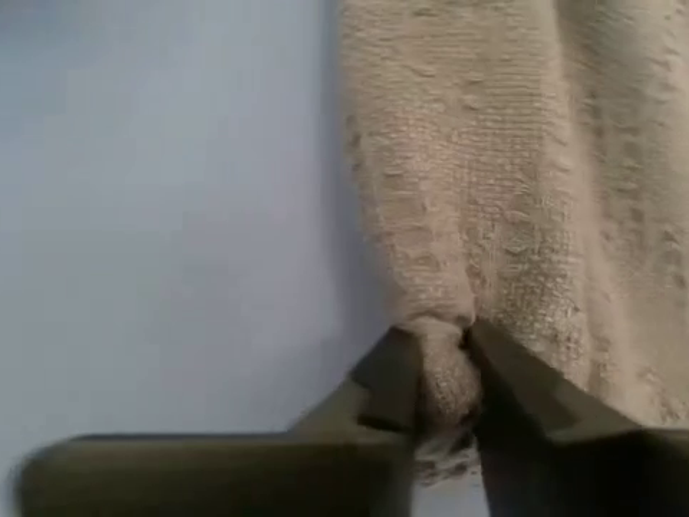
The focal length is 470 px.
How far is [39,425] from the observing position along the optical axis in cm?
9.8

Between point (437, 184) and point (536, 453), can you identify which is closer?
point (536, 453)

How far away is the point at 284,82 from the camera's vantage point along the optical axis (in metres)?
0.117

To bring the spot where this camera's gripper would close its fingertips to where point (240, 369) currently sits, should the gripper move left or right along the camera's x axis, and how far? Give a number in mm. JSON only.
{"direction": "left", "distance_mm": 44}

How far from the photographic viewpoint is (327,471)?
0.034 m

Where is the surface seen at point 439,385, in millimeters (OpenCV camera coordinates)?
(18, 24, 87)

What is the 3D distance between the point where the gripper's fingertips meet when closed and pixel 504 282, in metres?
0.022

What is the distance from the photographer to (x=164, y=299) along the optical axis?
104 millimetres

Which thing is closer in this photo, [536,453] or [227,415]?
[536,453]

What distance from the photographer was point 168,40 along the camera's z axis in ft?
0.379

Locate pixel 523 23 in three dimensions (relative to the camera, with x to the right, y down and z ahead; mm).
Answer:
(50, -66, 125)

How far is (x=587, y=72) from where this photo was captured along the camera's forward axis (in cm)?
12.8

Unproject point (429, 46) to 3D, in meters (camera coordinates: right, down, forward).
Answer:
(0.023, -0.057, 0.122)

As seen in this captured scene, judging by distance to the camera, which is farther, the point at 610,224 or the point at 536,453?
the point at 610,224

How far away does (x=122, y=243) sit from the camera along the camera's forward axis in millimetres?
106

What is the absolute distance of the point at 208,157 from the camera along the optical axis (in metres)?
0.111

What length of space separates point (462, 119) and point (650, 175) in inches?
2.22

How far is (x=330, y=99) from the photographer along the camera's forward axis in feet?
0.390

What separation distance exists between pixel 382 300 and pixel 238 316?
3.2cm

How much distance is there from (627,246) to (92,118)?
5.38 inches

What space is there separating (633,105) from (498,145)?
0.046m

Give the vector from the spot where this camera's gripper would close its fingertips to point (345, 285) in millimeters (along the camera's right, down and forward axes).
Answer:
(-21, -13, 2)

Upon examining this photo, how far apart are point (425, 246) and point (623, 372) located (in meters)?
0.061
